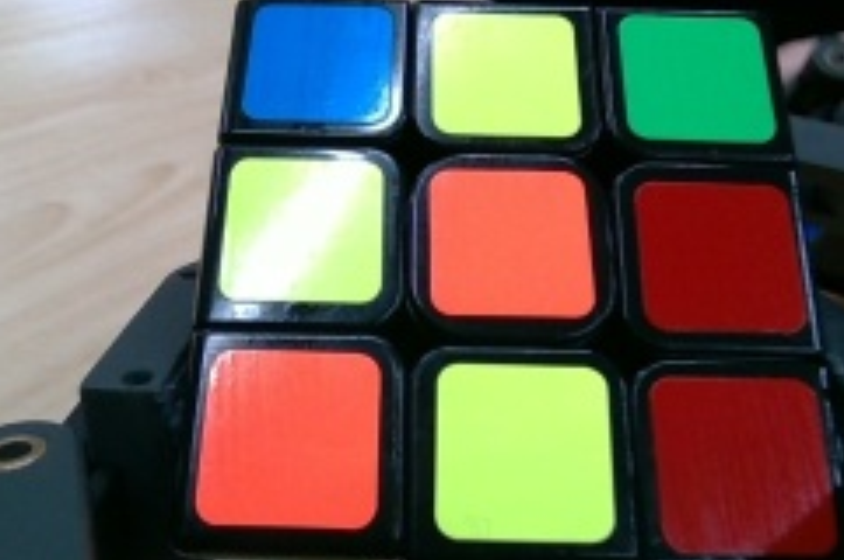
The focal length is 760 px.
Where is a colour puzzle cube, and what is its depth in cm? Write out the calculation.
Position in the image: (513, 379)
Endpoints: (202, 284), (815, 296)
Size in pixels = √((815 - 202)² + (296 - 284)²) = 613 px
True size ≈ 6.3 cm
Distance = focal length · true size / size in pixels = 760 · 6.3 / 613 = 7.8 cm
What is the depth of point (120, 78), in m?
0.346
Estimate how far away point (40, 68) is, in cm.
33.4
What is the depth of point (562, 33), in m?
0.088
